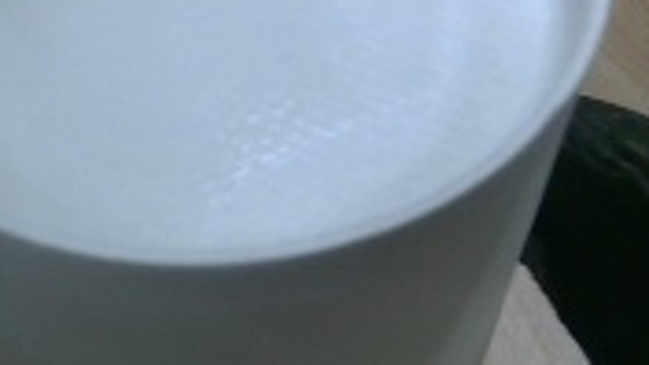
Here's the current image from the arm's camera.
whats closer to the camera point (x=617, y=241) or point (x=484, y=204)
point (x=484, y=204)

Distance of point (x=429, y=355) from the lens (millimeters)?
74

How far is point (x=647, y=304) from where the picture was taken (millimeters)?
84

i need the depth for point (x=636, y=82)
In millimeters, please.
221

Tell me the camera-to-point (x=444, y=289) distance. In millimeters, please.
66

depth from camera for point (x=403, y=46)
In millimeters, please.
62

